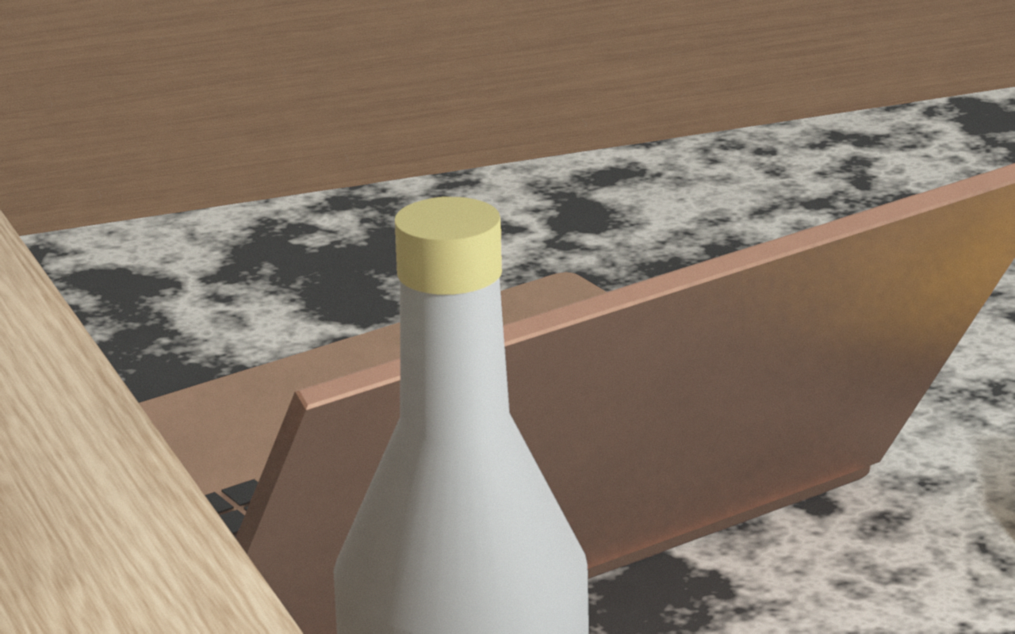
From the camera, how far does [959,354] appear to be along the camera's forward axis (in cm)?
154.7

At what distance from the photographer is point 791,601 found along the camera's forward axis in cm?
135.4

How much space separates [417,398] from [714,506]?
425 mm

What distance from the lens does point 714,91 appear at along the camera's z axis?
382.3 centimetres

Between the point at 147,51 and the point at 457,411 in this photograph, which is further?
the point at 147,51

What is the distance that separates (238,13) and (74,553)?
327.1 centimetres

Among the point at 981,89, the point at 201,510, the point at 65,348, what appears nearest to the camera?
the point at 201,510

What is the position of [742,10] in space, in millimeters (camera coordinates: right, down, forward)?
(281, -367, 4051)

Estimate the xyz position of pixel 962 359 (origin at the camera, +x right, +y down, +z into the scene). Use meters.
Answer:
(0.207, 0.019, 1.543)

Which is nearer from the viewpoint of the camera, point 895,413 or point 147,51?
point 895,413

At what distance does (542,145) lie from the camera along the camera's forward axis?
3696mm

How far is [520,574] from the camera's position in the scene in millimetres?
984

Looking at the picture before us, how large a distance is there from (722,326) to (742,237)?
1.432ft

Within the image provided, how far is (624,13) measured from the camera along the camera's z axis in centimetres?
405.2

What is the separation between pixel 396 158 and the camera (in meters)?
3.674

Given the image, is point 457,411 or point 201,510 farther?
point 457,411

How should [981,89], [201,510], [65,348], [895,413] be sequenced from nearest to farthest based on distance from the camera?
[201,510], [65,348], [895,413], [981,89]

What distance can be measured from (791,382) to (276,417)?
10.64 inches

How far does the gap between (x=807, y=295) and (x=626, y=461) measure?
10.1 cm

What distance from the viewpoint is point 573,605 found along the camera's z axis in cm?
99.9

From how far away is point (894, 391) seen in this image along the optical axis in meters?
1.381

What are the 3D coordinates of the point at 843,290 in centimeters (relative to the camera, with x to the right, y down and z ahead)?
(12.6, -1.0, 126.7)

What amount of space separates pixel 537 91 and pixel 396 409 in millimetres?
2702
